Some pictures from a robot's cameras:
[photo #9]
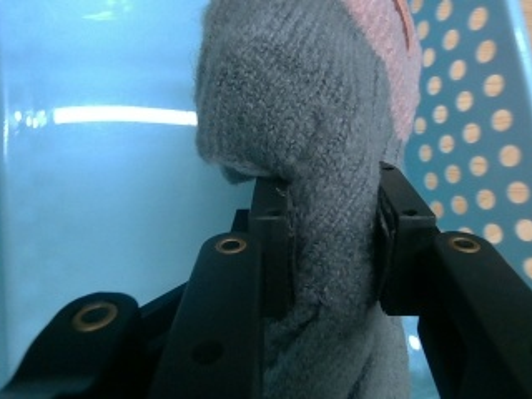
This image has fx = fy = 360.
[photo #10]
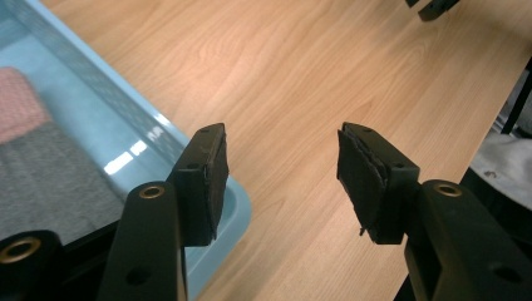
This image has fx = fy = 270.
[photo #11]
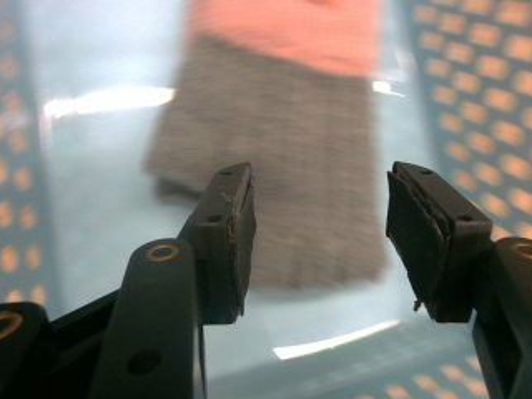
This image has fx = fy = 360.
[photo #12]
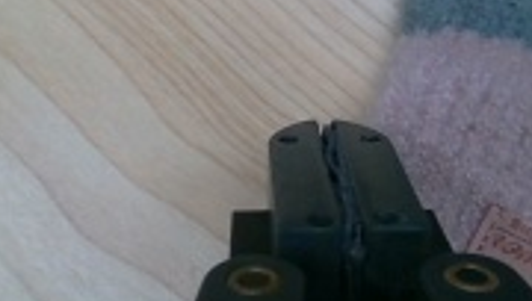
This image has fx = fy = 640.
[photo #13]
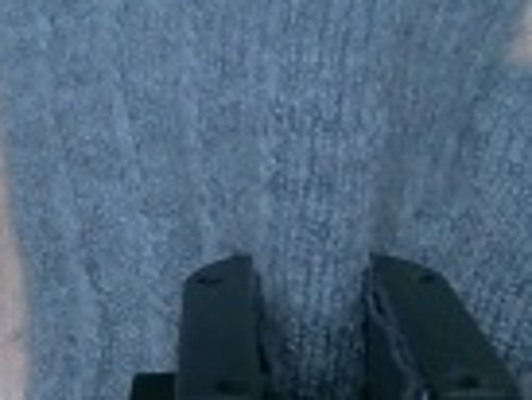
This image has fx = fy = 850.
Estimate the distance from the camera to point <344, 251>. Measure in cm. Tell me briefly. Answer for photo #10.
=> Along the camera's viewing axis, point <344, 251> is 23.6 centimeters out.
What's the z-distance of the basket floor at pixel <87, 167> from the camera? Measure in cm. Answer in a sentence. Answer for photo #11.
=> In camera coordinates, the basket floor at pixel <87, 167> has a depth of 17.3 centimeters.
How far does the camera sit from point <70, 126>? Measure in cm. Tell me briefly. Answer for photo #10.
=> The z-distance from the camera to point <70, 126> is 22.5 centimeters.
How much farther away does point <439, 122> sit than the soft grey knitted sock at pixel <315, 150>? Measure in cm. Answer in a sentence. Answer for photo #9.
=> Along the depth axis, point <439, 122> lies beyond the soft grey knitted sock at pixel <315, 150> by 8.2 centimeters.
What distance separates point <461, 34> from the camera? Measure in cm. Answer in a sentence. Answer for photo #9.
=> The estimated depth of point <461, 34> from the camera is 15.2 centimeters.
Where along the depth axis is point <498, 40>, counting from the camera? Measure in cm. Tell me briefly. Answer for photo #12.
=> Along the camera's viewing axis, point <498, 40> is 11.8 centimeters out.
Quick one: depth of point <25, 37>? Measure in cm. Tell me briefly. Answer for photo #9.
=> The z-distance from the camera to point <25, 37> is 16.9 centimeters.
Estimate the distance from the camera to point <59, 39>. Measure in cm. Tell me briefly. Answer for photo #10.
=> From the lens, point <59, 39> is about 18.2 centimeters away.
